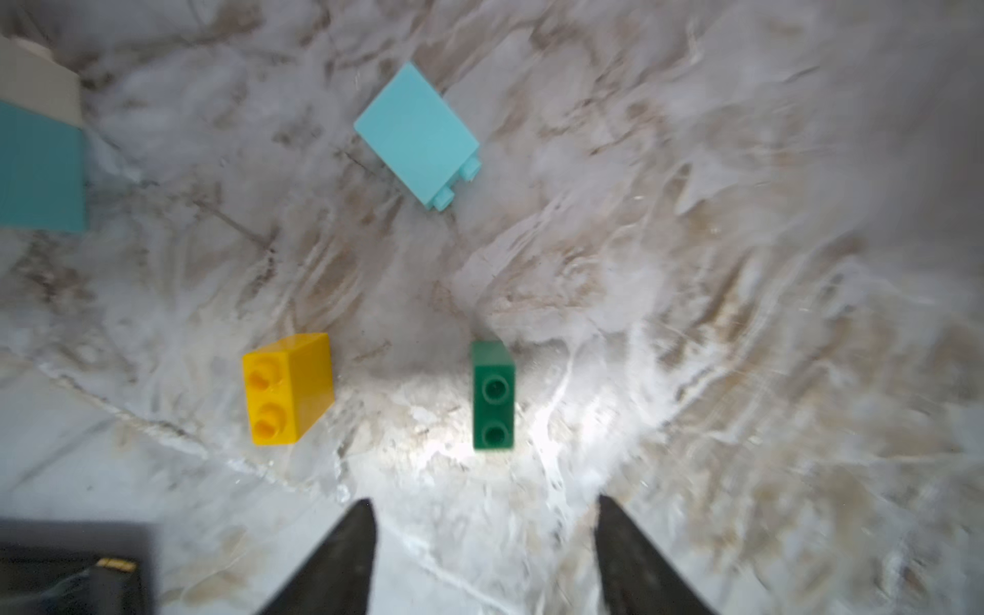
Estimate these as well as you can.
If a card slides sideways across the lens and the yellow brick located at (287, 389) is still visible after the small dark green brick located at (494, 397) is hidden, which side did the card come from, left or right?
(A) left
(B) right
(B)

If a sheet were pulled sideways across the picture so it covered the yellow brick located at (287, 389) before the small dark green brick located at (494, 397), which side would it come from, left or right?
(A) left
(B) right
(A)

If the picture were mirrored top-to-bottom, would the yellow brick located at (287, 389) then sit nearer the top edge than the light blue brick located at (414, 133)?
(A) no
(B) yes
(B)

